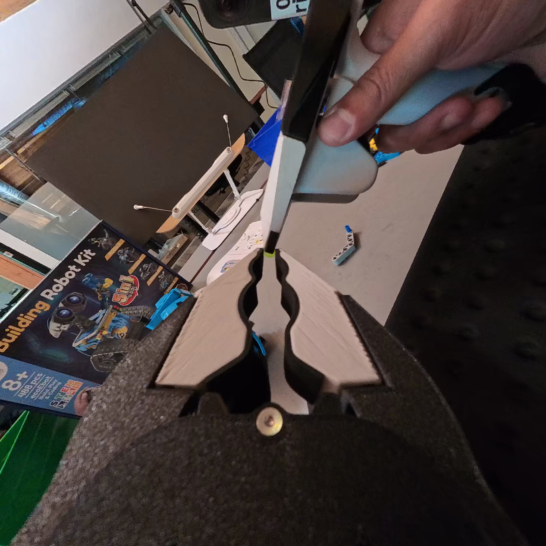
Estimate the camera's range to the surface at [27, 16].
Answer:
103.7 inches
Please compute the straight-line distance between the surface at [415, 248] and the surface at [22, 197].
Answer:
237.7 inches
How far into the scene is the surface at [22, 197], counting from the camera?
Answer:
157.8 inches
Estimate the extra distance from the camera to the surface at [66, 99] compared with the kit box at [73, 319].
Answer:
105.9 inches
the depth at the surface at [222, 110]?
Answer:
21.9 inches
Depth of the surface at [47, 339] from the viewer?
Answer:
15.5 inches
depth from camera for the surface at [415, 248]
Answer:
8.3 inches
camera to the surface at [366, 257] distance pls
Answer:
9.7 inches
